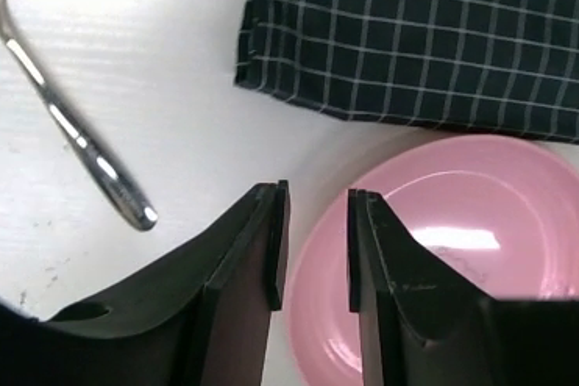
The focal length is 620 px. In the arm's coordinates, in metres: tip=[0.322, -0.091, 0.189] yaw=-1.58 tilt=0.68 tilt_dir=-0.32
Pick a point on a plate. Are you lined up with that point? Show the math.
Plate: pixel (497, 205)
Spot straight below the gripper: (249, 90)
Gap right in the image ≈ 0.144 m
Gap up in the image ≈ -0.076 m
Image right, in the arm's axes = (cos(yaw), sin(yaw)) = (cos(-1.58), sin(-1.58)) = (-0.009, -1.000)
Image up, in the arm's axes = (-sin(yaw), cos(yaw)) = (1.000, -0.009)
Move = gap right × image right + gap up × image up = 0.144 × (-0.009, -1.000) + (-0.076) × (1.000, -0.009) = (-0.077, -0.143) m
Goal = tip + move = (0.322, -0.091) + (-0.077, -0.143) = (0.245, -0.234) m
Length of the move = √((-0.077)² + (-0.143)²) = 0.162 m
Lined up (within 0.02 m)? 0.162 ≥ 0.02, so no
